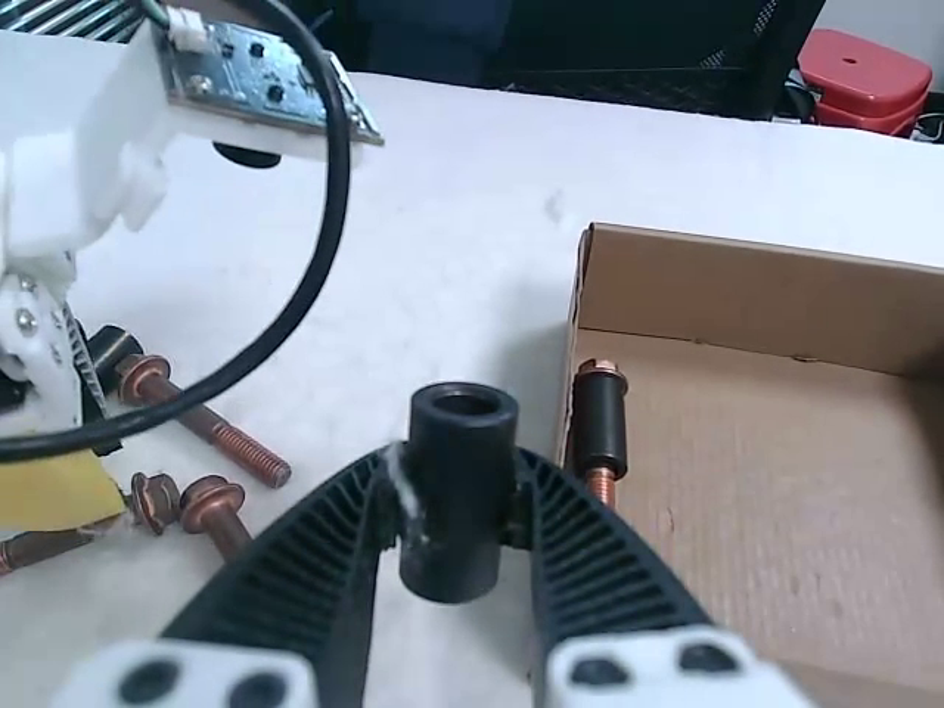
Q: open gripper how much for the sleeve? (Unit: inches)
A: 0.8in
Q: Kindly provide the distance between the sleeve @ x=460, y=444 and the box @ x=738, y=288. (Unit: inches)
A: 8.8in
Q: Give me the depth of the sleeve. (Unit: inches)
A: 4.6in
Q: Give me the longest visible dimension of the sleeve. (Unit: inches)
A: 1.6in
